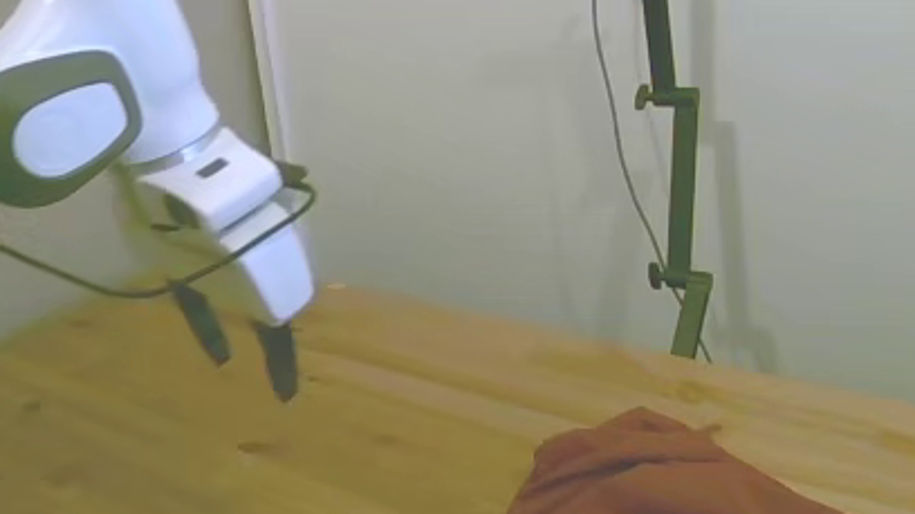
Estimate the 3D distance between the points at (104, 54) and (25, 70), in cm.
4.8
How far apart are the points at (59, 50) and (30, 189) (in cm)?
8.3
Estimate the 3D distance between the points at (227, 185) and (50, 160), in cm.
11.3
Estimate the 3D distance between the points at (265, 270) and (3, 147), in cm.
17.8
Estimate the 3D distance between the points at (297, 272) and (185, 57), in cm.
15.8
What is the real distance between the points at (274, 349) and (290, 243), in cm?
10.2
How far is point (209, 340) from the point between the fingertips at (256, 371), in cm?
4.7
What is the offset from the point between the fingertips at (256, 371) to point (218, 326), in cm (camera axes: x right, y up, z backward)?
-3.3, 3.2, -1.9
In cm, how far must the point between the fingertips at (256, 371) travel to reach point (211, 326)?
5.2
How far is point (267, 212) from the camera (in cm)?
58.6
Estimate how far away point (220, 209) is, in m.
0.56
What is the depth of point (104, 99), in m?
0.53
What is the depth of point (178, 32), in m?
0.57
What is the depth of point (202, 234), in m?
0.59
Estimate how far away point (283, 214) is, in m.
0.59
